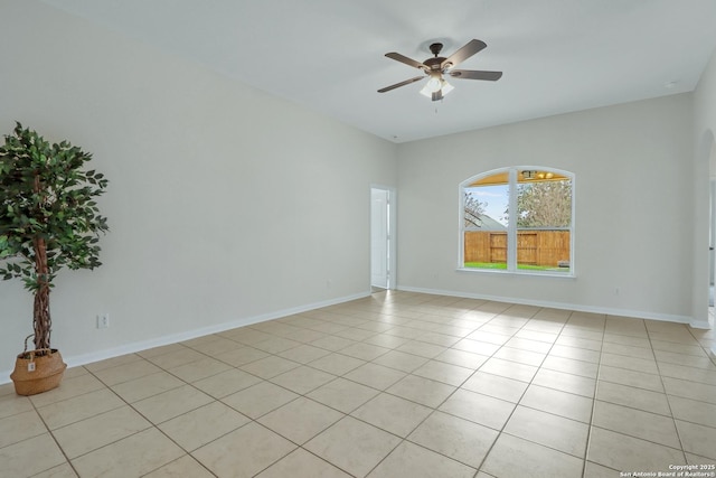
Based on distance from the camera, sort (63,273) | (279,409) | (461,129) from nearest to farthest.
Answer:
(279,409)
(63,273)
(461,129)

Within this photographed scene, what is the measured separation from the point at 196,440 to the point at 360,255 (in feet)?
14.5

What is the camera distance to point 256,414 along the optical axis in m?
2.22

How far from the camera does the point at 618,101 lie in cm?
471

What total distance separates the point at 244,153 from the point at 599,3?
3.82 metres

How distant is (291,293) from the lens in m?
4.91

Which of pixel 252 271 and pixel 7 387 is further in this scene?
pixel 252 271

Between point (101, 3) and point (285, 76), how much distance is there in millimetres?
1779

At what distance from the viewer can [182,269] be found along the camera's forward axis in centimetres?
370

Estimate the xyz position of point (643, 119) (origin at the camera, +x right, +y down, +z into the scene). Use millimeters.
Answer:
(3932, -1647, 4637)

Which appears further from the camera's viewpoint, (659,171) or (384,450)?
(659,171)

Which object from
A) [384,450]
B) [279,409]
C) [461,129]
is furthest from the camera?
[461,129]

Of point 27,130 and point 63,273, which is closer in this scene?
point 27,130

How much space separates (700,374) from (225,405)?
12.5ft

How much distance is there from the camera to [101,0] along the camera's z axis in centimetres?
274

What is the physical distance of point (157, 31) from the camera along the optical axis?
10.4 feet

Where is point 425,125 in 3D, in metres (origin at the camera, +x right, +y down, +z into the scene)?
(1.18, -1.97, 5.88)

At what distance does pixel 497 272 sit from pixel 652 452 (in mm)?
4156

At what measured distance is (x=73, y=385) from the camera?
8.64 feet

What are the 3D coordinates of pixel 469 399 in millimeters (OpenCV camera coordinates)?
(800, 1150, 2422)

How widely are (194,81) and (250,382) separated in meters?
3.23

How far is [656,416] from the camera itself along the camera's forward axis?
2174mm

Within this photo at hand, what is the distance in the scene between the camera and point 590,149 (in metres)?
5.02
